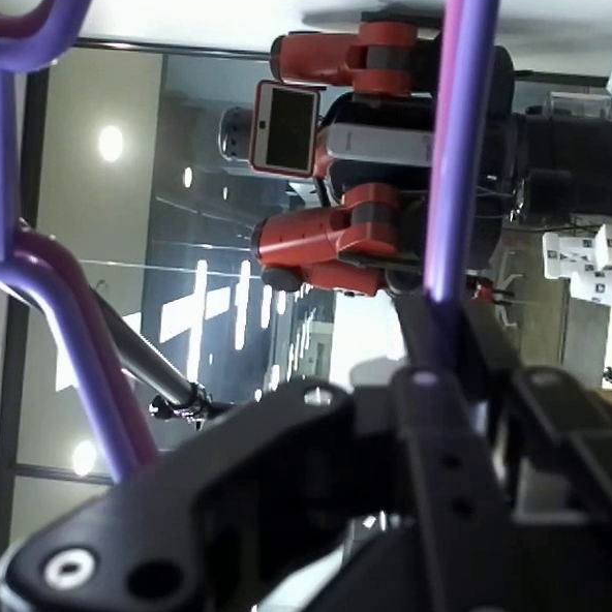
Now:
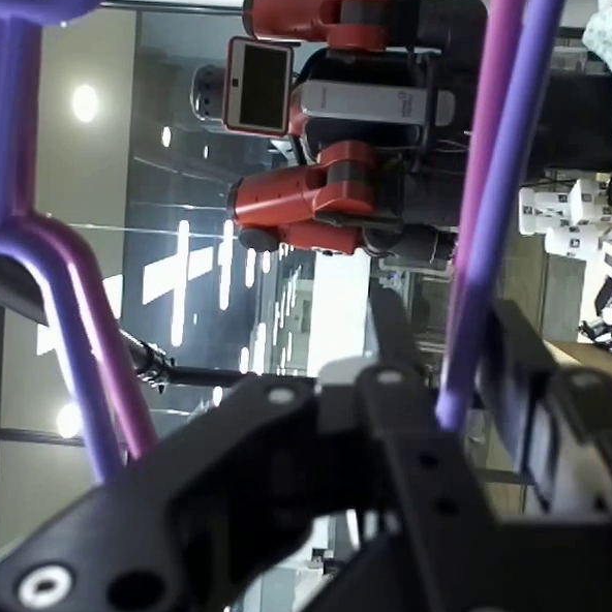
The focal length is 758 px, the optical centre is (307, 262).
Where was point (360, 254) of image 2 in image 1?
[382, 296]
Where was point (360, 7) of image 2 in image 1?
[386, 53]
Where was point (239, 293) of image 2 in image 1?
[254, 333]
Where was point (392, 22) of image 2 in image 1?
[417, 68]
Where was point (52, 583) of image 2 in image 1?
on the gripper
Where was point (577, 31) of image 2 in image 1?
[601, 80]
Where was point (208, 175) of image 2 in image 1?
[226, 216]
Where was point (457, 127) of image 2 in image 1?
[482, 172]
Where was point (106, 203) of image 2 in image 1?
[129, 241]
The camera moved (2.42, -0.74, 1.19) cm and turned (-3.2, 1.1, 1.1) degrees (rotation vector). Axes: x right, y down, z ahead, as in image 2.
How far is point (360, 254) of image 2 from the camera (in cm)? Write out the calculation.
Same point in image 1: (382, 296)
Lens distortion: small
Corrected for the turn = (382, 296) rotated by (3.2, -1.1, -1.1) degrees = (367, 252)
Disparity in x = 367 - 360 = 7 px, too small to triangulate
Estimated depth ≈ 291.5 cm
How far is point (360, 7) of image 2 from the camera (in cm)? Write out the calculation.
Same point in image 1: (386, 53)
Lens distortion: small
Corrected for the turn = (386, 53) rotated by (3.2, -1.1, -1.1) degrees = (368, 6)
Disparity in x = 368 - 360 = 8 px, too small to triangulate
Estimated depth ≈ 211.3 cm
